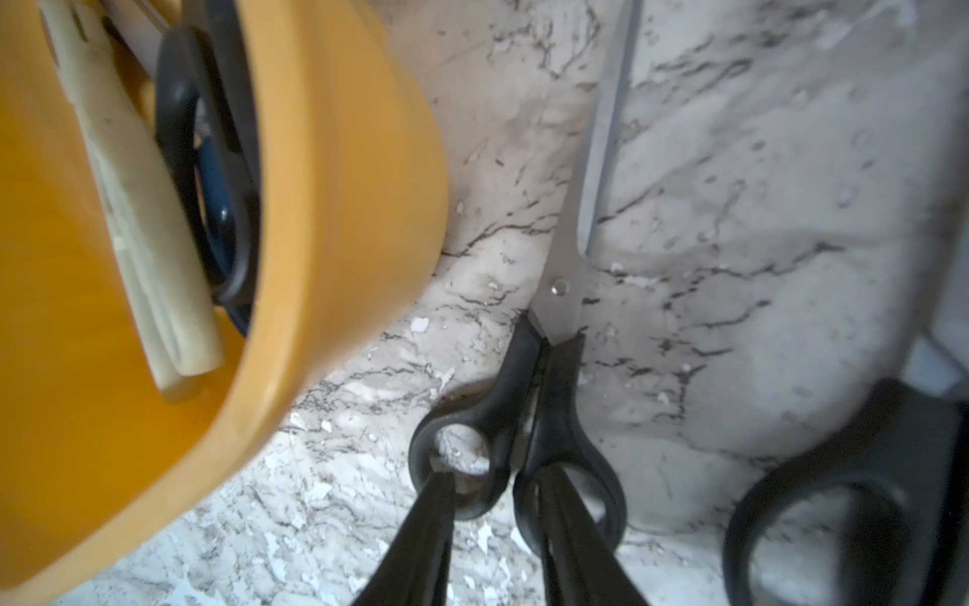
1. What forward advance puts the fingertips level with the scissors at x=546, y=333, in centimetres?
The scissors at x=546, y=333 is 1.7 centimetres ahead.
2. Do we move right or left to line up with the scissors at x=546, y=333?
Looks like right.
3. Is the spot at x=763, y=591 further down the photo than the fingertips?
Yes.
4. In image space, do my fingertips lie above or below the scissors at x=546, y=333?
In the picture, the fingertips are below the scissors at x=546, y=333.
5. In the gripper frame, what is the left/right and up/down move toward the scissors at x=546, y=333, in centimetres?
Go 1.6 centimetres right and 3.9 centimetres up.
